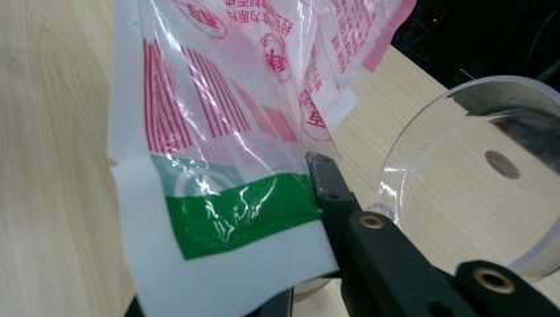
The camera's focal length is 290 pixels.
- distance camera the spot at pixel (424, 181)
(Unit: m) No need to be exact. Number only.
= 0.33
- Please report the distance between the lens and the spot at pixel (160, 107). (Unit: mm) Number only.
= 75
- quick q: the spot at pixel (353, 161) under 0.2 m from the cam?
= No.
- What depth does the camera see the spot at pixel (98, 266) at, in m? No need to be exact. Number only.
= 0.19
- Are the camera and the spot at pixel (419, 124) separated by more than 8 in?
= No.
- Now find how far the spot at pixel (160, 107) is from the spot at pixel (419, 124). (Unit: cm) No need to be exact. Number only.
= 12
